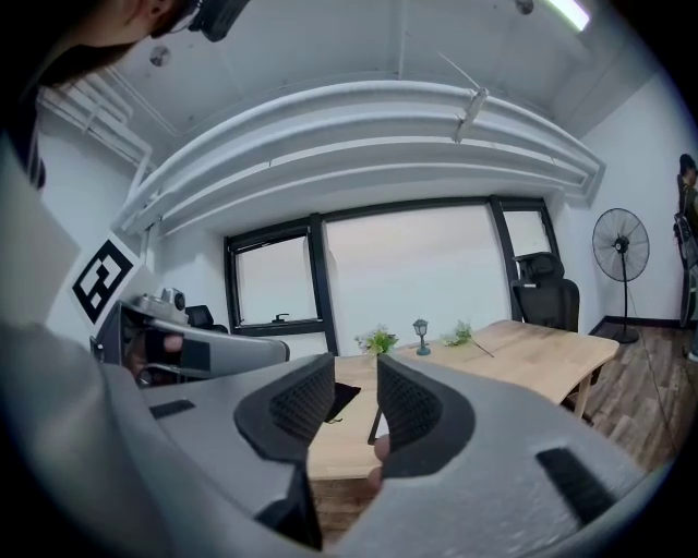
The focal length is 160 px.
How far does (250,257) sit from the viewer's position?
1380 mm

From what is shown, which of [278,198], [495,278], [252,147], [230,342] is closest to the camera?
[230,342]

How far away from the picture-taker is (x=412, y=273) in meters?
1.279

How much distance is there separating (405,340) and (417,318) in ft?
0.654

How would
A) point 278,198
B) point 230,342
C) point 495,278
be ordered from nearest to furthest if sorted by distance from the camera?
point 230,342 → point 278,198 → point 495,278

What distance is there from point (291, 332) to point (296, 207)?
3.238ft

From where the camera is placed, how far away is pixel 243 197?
1088 millimetres

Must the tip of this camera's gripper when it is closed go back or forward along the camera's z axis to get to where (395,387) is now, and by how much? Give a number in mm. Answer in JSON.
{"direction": "back", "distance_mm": 21}

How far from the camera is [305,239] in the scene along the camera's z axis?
1325 mm

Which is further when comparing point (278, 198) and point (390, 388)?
point (278, 198)

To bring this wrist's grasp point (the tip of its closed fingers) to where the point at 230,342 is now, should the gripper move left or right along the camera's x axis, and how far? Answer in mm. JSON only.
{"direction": "left", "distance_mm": 65}

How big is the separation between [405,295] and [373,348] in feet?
2.199

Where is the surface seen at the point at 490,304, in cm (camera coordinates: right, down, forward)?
(122.2, 26.3, 119.2)

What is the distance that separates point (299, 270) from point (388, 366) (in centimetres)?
132.3

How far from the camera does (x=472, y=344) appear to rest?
70.6cm

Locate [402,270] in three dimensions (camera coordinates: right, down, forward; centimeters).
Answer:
(40.9, -3.4, 128.8)

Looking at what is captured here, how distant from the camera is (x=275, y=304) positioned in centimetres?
133.9

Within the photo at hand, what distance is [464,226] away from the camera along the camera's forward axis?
4.208 feet

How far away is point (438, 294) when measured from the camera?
1244 mm

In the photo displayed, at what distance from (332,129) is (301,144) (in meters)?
0.196

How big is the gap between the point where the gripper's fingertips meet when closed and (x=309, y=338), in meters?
1.276

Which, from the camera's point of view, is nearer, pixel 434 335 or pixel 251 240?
pixel 434 335

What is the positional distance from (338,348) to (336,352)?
40 mm

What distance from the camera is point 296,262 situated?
1.335m

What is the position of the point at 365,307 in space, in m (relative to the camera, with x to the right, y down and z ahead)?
(0.109, 0.262, 1.283)

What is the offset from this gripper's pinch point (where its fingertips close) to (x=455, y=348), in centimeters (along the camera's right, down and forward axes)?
(54.4, 32.9, 62.5)

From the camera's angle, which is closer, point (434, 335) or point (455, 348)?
point (455, 348)
